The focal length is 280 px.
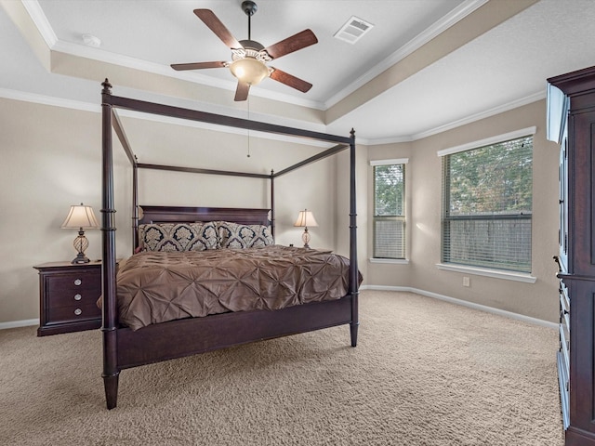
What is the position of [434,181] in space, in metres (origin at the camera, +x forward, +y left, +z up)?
(4.30, -2.09, 0.63)

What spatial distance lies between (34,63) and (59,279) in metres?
2.04

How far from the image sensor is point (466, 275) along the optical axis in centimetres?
388

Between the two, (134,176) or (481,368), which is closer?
(481,368)

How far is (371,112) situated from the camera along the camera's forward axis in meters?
3.65

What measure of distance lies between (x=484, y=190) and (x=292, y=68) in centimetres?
290

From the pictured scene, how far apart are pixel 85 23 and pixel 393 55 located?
2.86 m

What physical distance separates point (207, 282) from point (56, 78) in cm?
273

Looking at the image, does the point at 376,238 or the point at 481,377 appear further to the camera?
the point at 376,238

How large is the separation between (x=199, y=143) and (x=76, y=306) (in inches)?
97.1

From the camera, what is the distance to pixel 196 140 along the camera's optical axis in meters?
4.04

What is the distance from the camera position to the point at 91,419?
1590 millimetres

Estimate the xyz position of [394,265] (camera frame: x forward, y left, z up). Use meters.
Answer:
(4.77, -1.64, -0.72)

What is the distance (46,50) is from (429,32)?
3529 mm

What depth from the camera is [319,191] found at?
4.91 m

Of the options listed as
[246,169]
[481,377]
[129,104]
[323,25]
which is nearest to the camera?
[129,104]

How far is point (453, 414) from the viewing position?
1.63 m

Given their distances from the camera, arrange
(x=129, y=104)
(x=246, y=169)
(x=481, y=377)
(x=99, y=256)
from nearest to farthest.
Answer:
(x=129, y=104) → (x=481, y=377) → (x=99, y=256) → (x=246, y=169)

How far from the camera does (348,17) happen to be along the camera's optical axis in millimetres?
2385

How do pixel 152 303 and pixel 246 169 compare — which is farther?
pixel 246 169

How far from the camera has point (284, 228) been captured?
4633mm

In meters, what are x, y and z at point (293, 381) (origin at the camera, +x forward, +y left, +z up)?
(1.98, 0.03, -1.11)

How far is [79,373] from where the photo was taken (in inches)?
82.8
